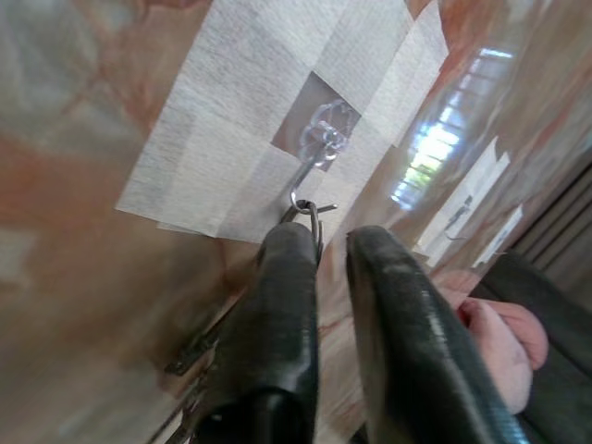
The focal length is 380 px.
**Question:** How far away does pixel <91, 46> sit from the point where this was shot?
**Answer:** around 7 cm

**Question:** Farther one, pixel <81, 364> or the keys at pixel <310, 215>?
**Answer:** the keys at pixel <310, 215>

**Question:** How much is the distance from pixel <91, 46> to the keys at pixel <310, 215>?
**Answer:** around 8 cm

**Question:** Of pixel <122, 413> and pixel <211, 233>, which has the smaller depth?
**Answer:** pixel <211, 233>

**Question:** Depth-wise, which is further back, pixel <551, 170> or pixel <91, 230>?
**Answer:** pixel <551, 170>

